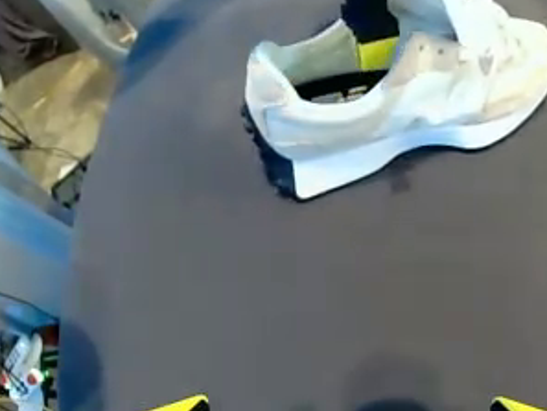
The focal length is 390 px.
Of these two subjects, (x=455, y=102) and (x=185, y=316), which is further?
(x=185, y=316)

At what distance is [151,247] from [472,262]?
0.905ft

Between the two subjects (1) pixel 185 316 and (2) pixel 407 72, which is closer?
(2) pixel 407 72

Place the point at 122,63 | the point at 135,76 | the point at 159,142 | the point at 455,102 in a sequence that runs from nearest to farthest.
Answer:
1. the point at 455,102
2. the point at 159,142
3. the point at 135,76
4. the point at 122,63

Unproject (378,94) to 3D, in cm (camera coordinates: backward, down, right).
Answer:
(-24.1, -7.4, 6.6)

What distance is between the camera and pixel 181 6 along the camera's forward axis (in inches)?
21.23

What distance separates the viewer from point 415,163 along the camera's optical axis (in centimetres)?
30.6

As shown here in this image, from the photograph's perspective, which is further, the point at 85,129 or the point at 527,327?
the point at 85,129

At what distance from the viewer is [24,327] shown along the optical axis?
0.817 m

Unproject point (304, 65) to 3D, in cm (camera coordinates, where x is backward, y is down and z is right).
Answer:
(-29.7, -11.3, 2.1)

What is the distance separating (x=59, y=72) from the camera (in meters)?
2.193

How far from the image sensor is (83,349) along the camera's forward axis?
0.327 m

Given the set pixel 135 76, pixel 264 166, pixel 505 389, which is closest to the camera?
pixel 505 389

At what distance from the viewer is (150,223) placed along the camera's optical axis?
1.185 ft

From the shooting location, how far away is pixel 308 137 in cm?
26.0

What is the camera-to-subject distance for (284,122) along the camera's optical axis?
0.833 feet

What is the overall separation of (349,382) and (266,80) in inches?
8.59

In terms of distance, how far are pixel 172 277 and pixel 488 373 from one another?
26.6cm

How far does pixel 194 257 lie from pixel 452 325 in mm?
216

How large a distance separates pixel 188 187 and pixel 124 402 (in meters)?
0.205

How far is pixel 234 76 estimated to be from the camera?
41.7cm

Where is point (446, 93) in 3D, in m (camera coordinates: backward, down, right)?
(-0.247, -0.083, 0.117)

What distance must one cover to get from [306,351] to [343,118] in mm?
165
